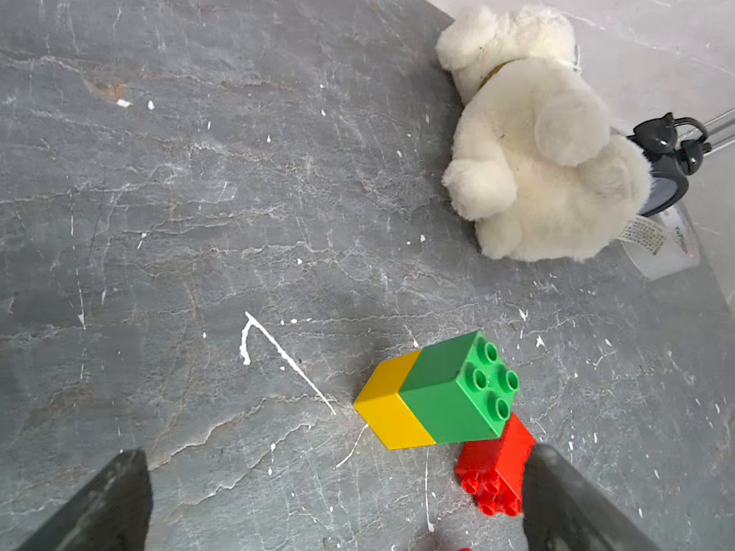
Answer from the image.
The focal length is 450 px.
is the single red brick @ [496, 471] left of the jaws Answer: Nope.
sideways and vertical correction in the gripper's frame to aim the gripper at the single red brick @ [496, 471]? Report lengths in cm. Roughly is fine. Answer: 9 centimetres right, 14 centimetres down.
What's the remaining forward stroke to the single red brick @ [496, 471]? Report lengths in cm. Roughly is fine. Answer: Around 10 centimetres.
